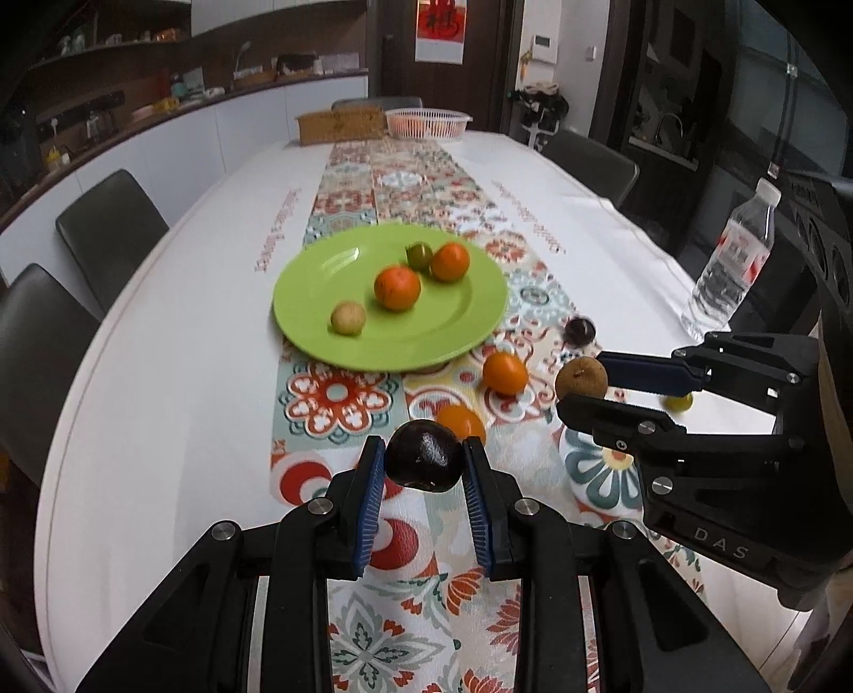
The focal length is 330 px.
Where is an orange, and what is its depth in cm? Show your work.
Location: (505, 371)
Edges: (484, 362), (526, 383)
Size in the image = √((526 − 484)² + (383 − 362)²) = 47 px
Real size ≈ 3.5 cm
Depth = focal length × real size / size in the image = 330 × 3.5 / 47 = 24.6 cm
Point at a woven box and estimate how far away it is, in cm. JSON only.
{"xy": [347, 123], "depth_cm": 75.2}
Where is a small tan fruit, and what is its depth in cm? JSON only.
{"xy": [581, 376], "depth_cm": 14.1}
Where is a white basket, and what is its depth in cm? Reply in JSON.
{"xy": [407, 123], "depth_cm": 75.5}
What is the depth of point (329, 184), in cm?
52.5
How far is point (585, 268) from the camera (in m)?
0.374
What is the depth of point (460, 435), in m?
0.195
